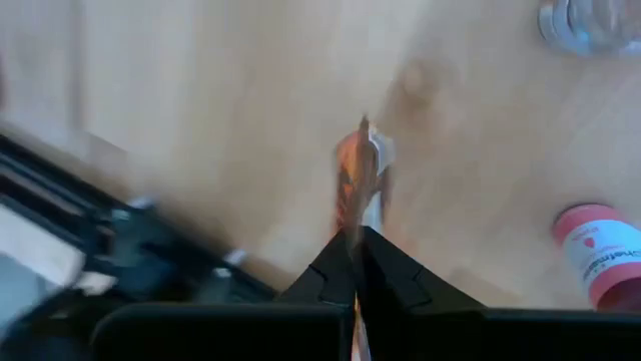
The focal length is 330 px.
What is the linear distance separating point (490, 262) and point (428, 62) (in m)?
0.136

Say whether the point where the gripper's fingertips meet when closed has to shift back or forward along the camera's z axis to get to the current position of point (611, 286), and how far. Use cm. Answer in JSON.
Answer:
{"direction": "forward", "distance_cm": 2.5}

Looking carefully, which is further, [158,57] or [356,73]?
[158,57]

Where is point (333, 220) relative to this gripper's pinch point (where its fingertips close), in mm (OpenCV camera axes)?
(-3, 8, 134)

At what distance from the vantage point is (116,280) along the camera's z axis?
0.811 feet

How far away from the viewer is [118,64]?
0.827ft

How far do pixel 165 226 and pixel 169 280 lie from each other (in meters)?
0.050

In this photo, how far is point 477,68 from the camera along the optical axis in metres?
0.176

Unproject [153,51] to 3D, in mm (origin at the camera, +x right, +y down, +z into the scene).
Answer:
(-125, -98, 238)

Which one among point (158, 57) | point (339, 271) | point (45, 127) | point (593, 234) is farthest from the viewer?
point (45, 127)

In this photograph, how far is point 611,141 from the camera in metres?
0.169

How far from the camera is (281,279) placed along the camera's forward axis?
0.285 m

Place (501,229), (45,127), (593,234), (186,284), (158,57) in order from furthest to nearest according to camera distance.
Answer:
(45,127) → (186,284) → (158,57) → (501,229) → (593,234)

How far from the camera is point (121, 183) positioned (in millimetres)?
304

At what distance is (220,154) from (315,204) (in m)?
0.085

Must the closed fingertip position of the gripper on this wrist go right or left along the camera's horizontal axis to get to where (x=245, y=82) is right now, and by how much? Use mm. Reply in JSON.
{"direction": "left", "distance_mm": 64}

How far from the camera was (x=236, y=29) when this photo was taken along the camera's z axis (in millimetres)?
211

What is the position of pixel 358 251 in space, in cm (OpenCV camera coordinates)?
(0.9, 1.8, 8.7)

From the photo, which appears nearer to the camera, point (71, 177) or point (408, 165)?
point (408, 165)

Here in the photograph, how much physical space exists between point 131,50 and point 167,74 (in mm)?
35

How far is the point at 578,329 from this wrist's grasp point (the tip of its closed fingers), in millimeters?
77

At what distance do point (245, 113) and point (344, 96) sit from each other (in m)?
0.074

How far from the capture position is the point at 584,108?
0.167 meters

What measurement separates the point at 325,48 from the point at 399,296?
6.73 inches

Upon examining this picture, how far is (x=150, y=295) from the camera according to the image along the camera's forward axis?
0.815 ft

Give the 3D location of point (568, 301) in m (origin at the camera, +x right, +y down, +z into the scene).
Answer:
(0.160, 0.077, 0.209)

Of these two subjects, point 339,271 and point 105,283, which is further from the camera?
point 105,283
